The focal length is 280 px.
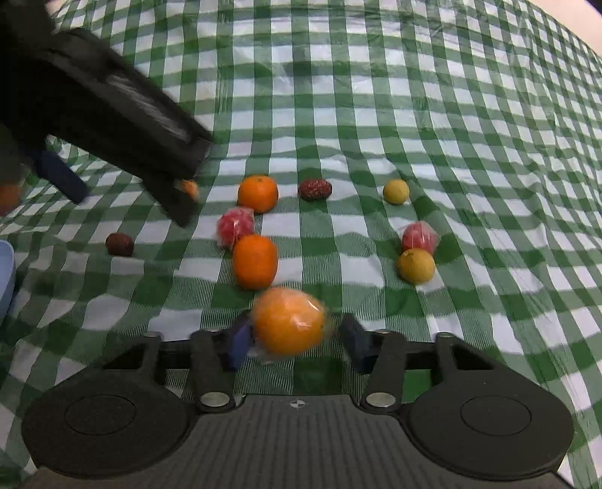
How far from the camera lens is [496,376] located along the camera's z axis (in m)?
0.055

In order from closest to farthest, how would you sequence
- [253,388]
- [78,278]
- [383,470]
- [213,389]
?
[383,470] < [213,389] < [253,388] < [78,278]

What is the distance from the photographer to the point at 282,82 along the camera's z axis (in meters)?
0.375

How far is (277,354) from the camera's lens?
137 mm

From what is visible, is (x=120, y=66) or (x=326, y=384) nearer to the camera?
(x=120, y=66)

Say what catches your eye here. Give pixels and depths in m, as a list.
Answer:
- wrapped red fruit [235, 226]: 0.207 m
- small yellow fruit [396, 191]: 0.263 m
- red date [315, 189]: 0.263 m
- wrapped orange [288, 322]: 0.134 m

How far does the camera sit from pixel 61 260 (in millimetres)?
190

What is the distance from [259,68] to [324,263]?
34.5 cm

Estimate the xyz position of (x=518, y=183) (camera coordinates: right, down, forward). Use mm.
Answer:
(305, -93, 296)

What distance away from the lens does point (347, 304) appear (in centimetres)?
16.7

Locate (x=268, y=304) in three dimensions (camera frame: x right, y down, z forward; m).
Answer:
(-0.015, 0.027, 0.139)

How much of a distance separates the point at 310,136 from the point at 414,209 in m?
0.192

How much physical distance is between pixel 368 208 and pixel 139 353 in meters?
0.226

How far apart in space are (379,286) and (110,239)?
8.82 inches

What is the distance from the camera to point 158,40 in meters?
0.334

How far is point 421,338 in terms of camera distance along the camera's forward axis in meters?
0.148

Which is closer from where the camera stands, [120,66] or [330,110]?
[120,66]

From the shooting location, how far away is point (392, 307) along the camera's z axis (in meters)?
0.167
